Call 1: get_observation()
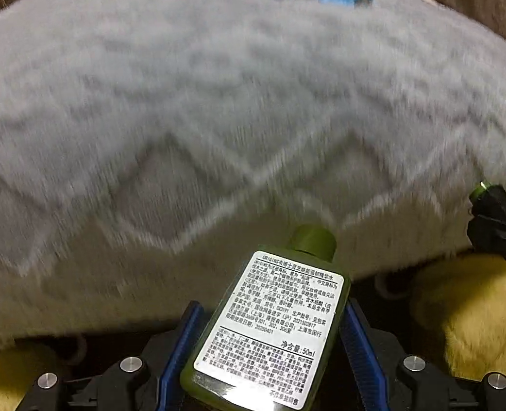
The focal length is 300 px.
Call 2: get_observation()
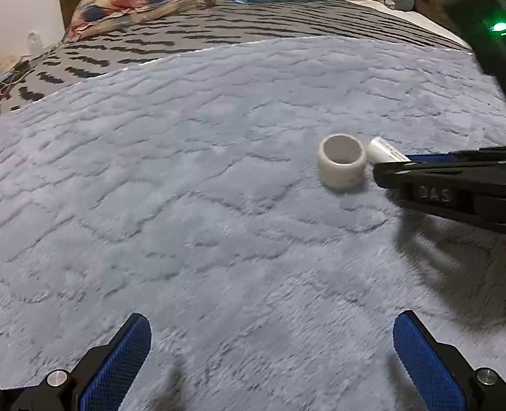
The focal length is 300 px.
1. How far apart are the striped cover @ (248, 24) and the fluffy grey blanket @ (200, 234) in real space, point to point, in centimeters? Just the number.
69.8
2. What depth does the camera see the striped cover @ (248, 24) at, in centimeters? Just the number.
67.9
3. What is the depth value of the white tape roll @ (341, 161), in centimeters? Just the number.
20.1
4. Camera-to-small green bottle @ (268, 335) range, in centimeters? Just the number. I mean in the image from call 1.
8.3
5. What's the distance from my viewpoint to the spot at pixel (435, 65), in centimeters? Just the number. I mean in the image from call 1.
17.9
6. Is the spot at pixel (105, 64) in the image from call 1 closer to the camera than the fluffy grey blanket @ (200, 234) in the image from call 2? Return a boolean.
True
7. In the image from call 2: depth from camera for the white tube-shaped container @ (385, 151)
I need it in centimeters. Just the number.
18.9
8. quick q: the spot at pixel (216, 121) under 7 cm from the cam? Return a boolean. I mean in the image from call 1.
False
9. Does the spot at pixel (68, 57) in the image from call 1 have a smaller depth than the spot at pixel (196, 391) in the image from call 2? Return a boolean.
False
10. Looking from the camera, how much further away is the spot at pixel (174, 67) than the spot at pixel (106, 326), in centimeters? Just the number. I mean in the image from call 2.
28.7
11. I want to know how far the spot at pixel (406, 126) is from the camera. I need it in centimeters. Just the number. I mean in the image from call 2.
25.5
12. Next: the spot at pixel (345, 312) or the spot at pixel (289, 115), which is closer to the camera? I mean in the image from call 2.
spot at pixel (345, 312)
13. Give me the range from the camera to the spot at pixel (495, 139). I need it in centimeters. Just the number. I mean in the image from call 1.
17.5
